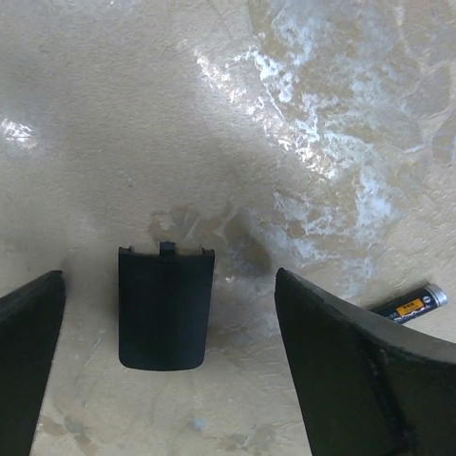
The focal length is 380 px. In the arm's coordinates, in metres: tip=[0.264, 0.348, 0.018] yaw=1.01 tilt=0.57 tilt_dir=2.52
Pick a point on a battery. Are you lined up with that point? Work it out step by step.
Battery: pixel (427, 298)
Spot straight below the gripper: (169, 278)
Error right in the picture ≈ 0.109 m
Error up in the picture ≈ -0.010 m
Picture right, in the arm's axes = (cos(yaw), sin(yaw)) = (cos(1.01), sin(1.01)) = (0.532, 0.847)
Picture up, in the arm's axes = (-sin(yaw), cos(yaw)) = (-0.847, 0.532)
Move = error right * picture right + error up * picture up = 0.109 * (0.532, 0.847) + (-0.010) * (-0.847, 0.532) = (0.066, 0.087) m
New position = tip + move = (0.264, 0.348) + (0.066, 0.087) = (0.330, 0.435) m
Length of the move = sqrt(0.066^2 + 0.087^2) = 0.109 m
Lined up (within 0.02 m)? 0.109 >= 0.02, so no
